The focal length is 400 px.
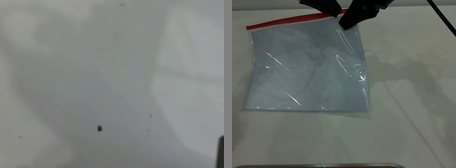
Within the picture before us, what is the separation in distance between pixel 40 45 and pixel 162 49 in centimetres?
10.8

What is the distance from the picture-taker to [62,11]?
31.4 cm

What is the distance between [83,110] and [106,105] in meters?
0.02

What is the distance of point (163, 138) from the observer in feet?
1.05

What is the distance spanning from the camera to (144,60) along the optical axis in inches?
13.17

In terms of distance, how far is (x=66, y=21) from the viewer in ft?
1.03

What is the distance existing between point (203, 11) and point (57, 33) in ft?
0.50

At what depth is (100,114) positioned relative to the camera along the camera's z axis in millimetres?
302

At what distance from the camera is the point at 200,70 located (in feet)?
1.17

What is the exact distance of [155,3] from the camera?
0.36m

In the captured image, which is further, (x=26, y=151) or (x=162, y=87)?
(x=162, y=87)

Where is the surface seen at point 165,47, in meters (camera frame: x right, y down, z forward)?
(0.047, -0.032, 0.348)

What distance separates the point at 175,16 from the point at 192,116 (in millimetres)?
94

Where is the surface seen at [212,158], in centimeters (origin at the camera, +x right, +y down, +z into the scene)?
(8.5, 6.3, 33.6)

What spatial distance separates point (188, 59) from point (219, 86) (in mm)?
40

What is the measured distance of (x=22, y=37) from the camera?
292 mm

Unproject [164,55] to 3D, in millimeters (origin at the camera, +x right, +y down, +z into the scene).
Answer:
(46, -25, 345)

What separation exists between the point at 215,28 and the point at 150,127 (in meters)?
0.13

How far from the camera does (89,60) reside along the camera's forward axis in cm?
31.1
